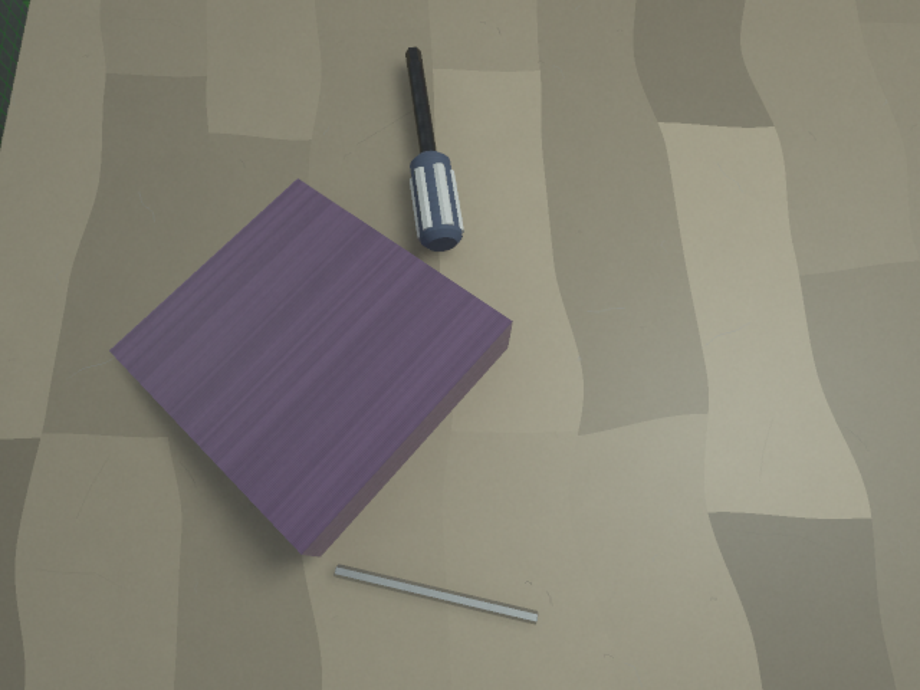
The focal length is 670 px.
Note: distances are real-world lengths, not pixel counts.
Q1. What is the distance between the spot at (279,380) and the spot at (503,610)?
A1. 13.3 cm

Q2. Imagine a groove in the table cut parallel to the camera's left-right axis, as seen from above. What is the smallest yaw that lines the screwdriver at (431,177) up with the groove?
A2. 82°

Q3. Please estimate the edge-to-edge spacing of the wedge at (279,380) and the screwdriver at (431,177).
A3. 1.0 cm

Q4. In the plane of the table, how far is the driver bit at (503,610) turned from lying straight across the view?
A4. 12°

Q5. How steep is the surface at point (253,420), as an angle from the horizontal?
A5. 14°

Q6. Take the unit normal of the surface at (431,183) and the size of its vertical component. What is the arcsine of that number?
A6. 82°

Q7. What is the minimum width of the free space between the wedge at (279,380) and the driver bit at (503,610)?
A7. 0.8 cm

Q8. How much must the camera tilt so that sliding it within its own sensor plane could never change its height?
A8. 19°

